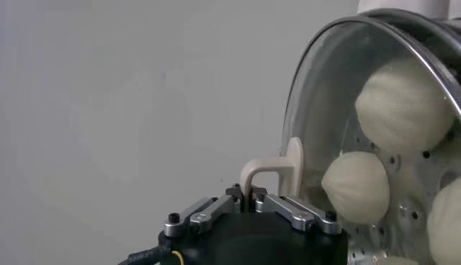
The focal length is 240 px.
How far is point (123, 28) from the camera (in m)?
0.489
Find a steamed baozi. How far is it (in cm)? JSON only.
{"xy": [354, 181], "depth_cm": 23.5}
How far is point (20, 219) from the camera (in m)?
0.554
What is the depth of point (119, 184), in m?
0.540
